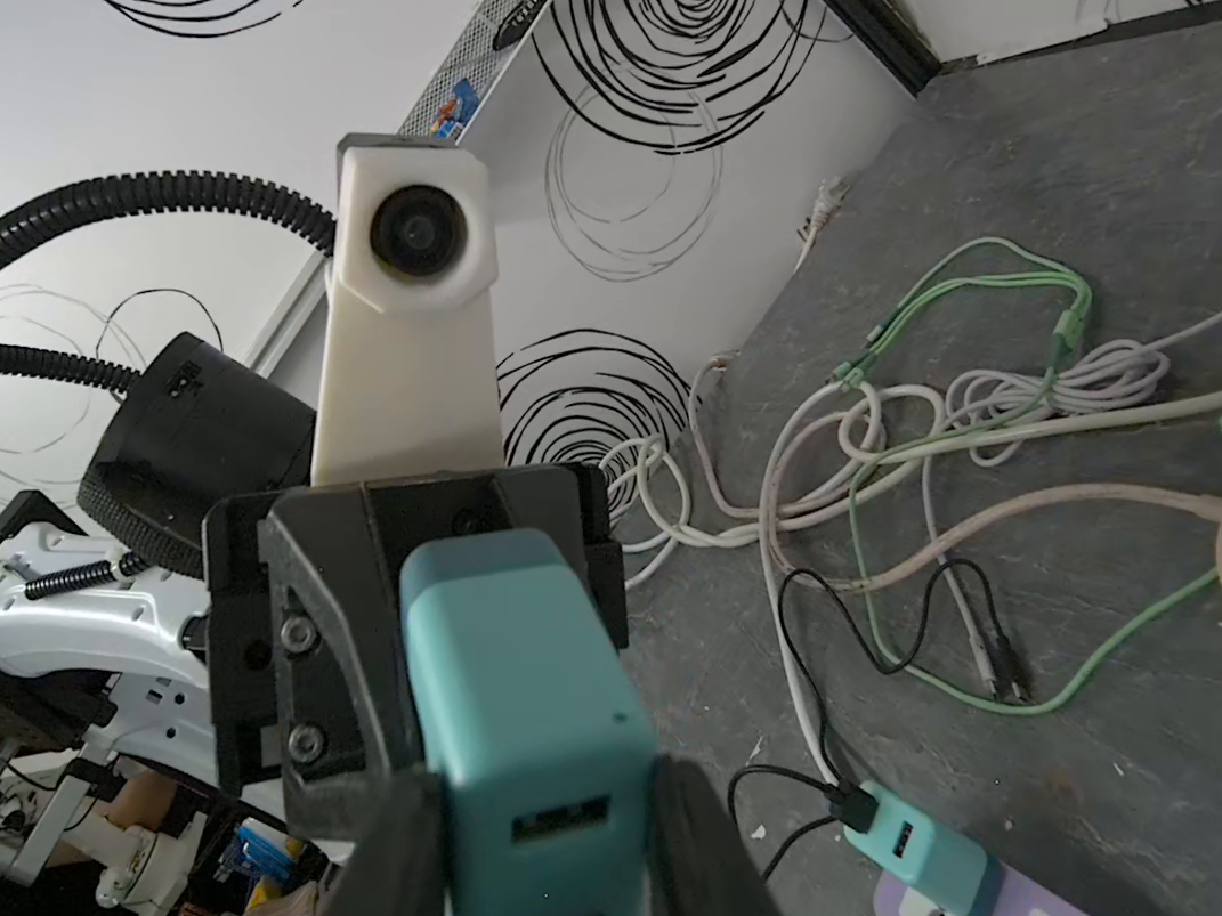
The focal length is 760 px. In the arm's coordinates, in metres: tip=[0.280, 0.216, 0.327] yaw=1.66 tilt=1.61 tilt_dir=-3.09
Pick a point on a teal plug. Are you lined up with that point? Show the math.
Teal plug: pixel (912, 846)
Spot straight below the gripper: (532, 799)
Offset right in the image ≈ -0.055 m (measured in the arm's xy plane; from this camera angle, the point appears right of the landing spot)
Offset up in the image ≈ 0.135 m (measured in the arm's xy plane; from this camera angle, the point appears below the landing spot)
Image right, in the arm's axes = (cos(yaw), sin(yaw)) = (cos(1.66), sin(1.66)) = (-0.089, 0.996)
Image up, in the arm's axes = (-sin(yaw), cos(yaw)) = (-0.996, -0.089)
Move = offset right * image right + offset up * image up = -0.055 * (-0.089, 0.996) + 0.135 * (-0.996, -0.089) = (-0.130, -0.067) m
Goal = tip + move = (0.280, 0.216) + (-0.130, -0.067) = (0.150, 0.149) m
Length of the move = sqrt((-0.130)^2 + (-0.067)^2) = 0.146 m
Lined up (within 0.02 m)? 0.146 >= 0.02, so no
